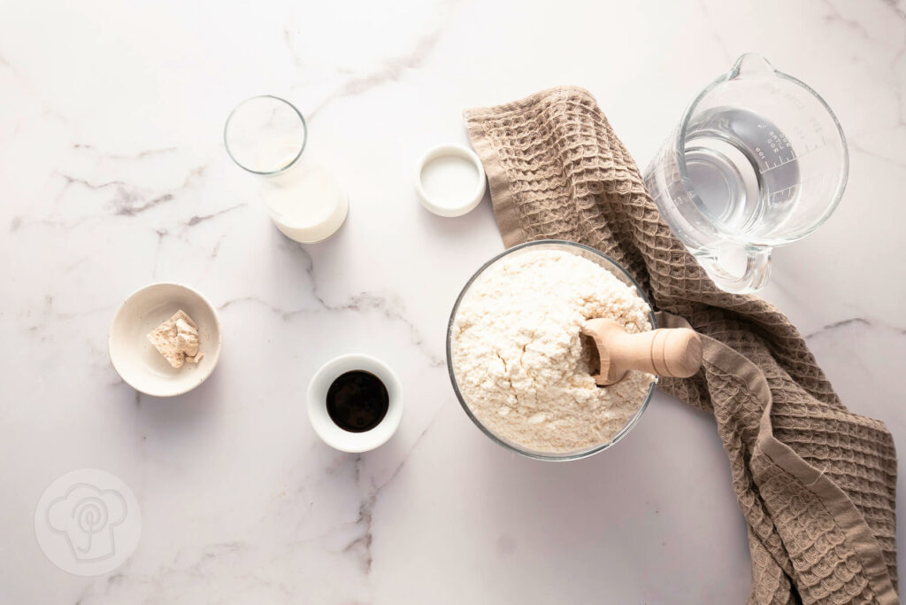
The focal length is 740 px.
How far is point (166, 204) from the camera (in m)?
0.669
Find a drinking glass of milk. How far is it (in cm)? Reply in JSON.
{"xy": [274, 156], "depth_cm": 60.1}
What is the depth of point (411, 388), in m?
0.647
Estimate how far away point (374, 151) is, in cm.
66.7
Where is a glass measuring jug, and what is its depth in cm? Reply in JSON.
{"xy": [748, 172], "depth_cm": 62.2}
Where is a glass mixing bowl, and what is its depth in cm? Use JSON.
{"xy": [582, 254], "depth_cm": 56.9}
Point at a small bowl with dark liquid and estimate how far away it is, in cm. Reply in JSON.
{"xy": [354, 403], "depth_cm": 62.7}
